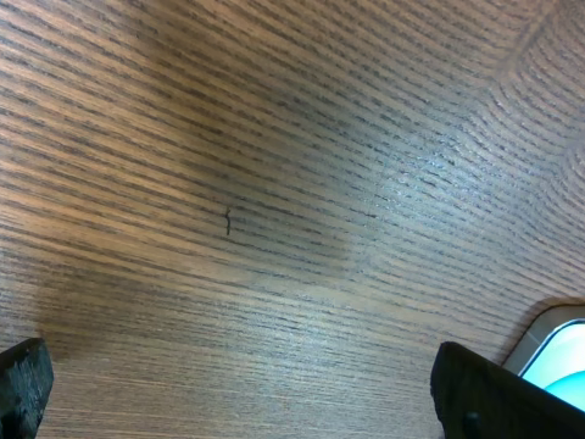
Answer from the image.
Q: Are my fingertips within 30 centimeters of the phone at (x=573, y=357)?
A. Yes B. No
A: A. Yes
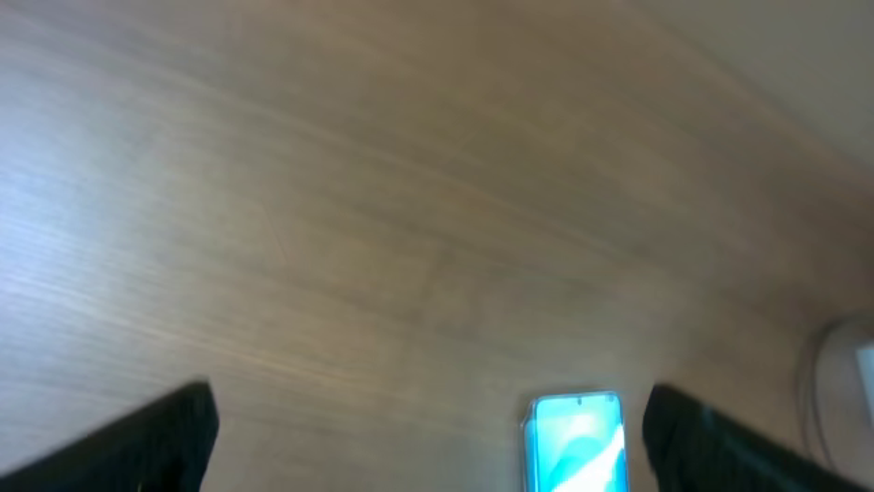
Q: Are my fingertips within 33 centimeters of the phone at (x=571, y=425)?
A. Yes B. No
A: A. Yes
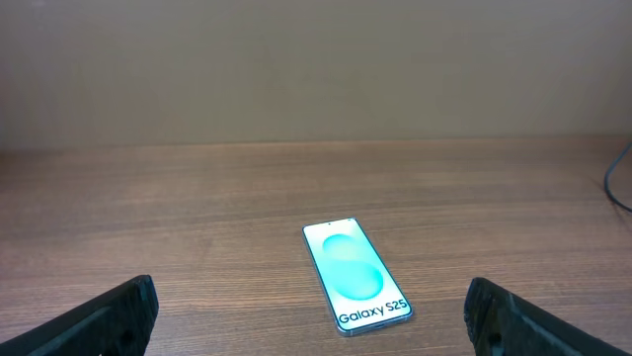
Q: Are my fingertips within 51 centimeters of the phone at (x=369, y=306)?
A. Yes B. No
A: A. Yes
